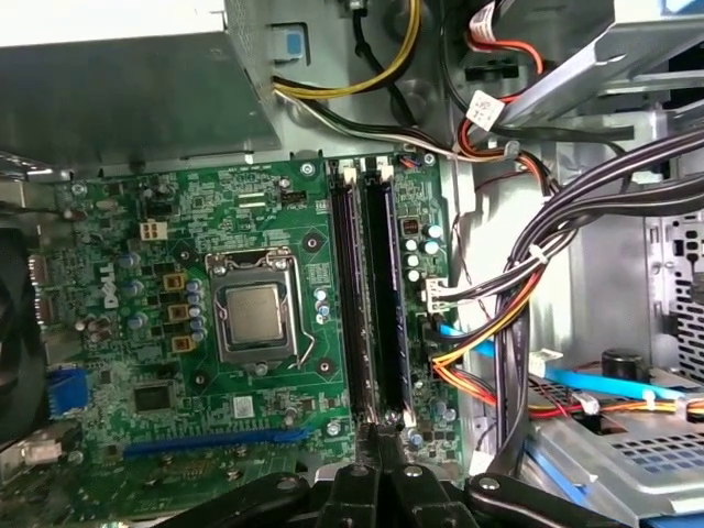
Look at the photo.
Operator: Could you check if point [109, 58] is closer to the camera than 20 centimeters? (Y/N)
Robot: Y
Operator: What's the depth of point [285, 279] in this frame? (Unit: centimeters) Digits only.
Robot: 25.5
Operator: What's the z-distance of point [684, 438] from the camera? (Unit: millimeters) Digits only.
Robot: 185
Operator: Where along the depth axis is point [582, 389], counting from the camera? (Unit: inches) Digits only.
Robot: 9.1
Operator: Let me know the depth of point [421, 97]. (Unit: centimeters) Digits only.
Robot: 26.8
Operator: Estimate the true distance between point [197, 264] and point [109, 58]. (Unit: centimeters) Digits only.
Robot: 14.6
